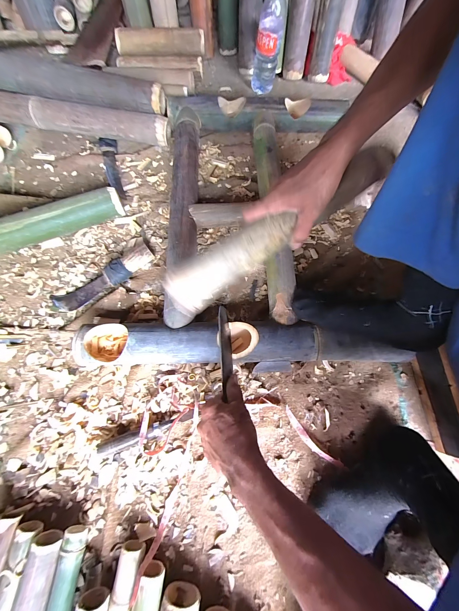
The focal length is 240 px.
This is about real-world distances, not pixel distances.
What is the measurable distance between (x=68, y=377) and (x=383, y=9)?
1276mm

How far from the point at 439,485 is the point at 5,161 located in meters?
1.13

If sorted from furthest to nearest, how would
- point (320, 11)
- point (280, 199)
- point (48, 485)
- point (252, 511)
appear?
point (320, 11)
point (48, 485)
point (280, 199)
point (252, 511)

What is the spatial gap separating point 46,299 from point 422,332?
0.71 metres

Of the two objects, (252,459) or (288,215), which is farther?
(288,215)

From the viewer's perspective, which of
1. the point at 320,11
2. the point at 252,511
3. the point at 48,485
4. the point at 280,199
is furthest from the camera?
the point at 320,11

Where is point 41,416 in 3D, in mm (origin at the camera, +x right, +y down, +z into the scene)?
(-349, 206, 452)

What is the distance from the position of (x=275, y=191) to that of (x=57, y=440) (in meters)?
0.56

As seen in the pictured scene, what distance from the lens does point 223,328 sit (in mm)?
452

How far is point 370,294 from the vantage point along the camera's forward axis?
0.55 m

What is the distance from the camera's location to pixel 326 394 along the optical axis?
473mm

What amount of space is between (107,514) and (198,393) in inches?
9.27

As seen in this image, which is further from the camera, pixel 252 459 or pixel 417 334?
pixel 417 334

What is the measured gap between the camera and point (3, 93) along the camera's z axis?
59.7 cm

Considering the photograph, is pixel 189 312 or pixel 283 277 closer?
pixel 189 312

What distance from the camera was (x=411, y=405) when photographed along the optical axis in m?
0.47

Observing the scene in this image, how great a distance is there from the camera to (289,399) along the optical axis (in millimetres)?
470

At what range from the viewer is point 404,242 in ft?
0.89

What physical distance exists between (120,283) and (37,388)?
0.832 feet

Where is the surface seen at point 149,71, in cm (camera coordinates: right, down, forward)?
(-23.1, -68.2, 70.7)

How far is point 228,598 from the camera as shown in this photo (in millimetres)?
370

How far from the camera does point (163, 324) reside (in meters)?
0.46

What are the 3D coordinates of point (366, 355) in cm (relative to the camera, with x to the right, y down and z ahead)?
(25.2, 9.2, 44.7)
